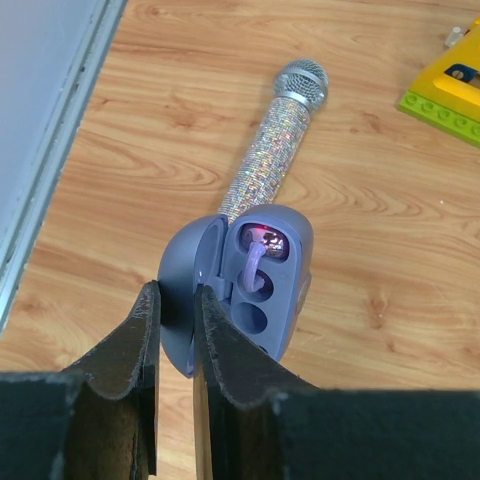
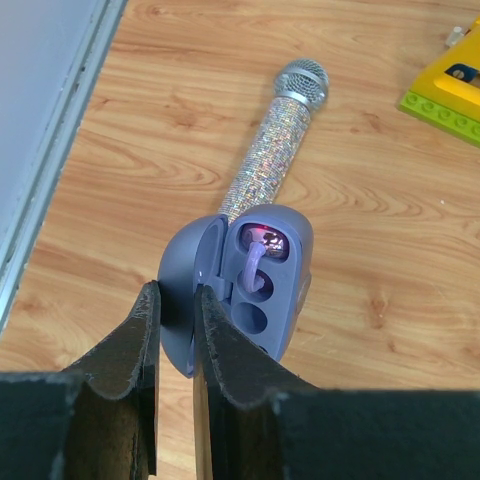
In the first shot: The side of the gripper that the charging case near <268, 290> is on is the right.
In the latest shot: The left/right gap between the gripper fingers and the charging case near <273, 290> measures 3.1 cm right.
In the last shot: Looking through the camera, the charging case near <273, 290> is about 14.5 cm away.
